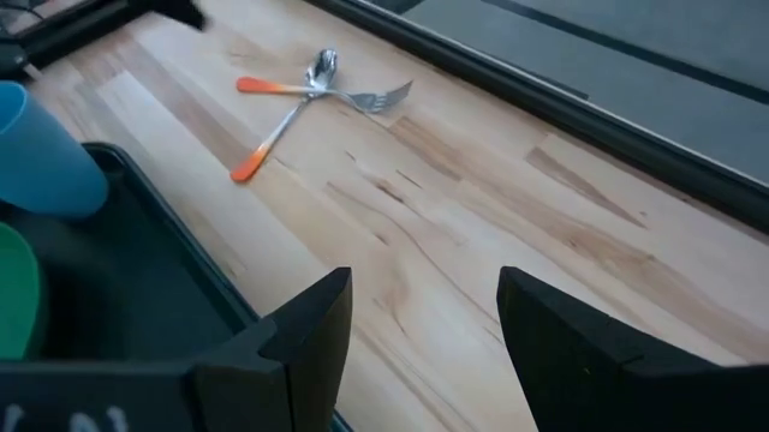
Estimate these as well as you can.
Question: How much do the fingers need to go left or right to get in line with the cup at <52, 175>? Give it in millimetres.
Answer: left 277 millimeters

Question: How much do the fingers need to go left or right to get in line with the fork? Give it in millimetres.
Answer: left 31 millimeters

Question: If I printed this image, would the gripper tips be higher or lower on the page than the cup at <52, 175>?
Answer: lower

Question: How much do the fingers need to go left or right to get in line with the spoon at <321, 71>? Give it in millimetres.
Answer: left 82 millimeters

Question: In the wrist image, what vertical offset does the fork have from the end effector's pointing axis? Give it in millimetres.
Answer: up 27 millimeters

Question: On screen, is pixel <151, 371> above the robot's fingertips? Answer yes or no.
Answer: no

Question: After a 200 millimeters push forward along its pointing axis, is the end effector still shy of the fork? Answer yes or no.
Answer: yes

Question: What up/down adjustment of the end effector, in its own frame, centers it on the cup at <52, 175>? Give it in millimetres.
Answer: down 20 millimeters

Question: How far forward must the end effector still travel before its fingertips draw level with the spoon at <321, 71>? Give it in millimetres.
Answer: approx. 341 millimeters

